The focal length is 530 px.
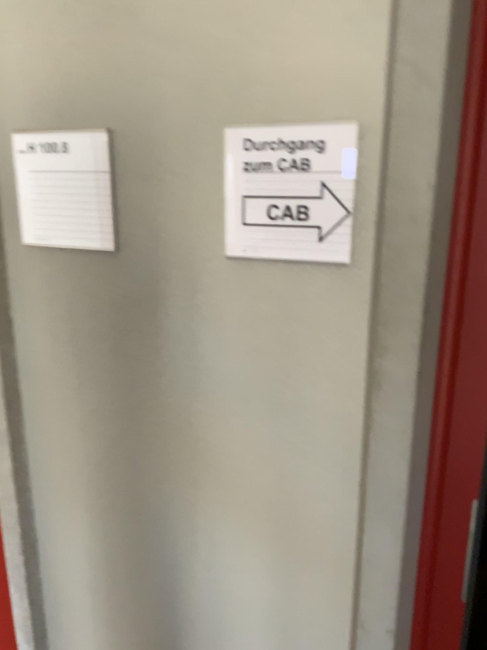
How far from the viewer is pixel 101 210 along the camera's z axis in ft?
3.22

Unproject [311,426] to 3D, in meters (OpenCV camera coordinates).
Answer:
(0.12, 0.19, 0.93)

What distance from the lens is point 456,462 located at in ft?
3.07

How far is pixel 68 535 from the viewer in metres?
1.22

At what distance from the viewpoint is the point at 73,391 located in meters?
1.11

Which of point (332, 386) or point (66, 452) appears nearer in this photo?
point (332, 386)

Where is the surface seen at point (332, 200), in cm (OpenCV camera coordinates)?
(14, -18, 83)

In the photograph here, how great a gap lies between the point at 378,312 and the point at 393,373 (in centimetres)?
10

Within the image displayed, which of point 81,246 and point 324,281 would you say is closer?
point 324,281

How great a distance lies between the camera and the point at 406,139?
74 cm

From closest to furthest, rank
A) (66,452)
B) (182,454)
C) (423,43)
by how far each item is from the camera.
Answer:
1. (423,43)
2. (182,454)
3. (66,452)

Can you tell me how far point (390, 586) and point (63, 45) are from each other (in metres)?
1.09

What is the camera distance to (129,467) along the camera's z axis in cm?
111

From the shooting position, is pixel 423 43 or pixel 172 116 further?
pixel 172 116

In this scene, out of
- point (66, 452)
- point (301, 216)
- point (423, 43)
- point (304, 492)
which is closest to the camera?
point (423, 43)

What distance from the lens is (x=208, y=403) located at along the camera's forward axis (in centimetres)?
100

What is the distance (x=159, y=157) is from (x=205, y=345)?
1.11 ft

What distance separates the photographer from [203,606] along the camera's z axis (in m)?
1.12

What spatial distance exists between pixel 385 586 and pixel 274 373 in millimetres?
407

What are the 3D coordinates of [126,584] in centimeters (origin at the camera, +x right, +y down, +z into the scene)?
(-26, 59, 119)

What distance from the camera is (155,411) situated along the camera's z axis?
3.44 feet

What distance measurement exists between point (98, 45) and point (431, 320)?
72 centimetres

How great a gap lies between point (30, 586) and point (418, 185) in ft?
4.06
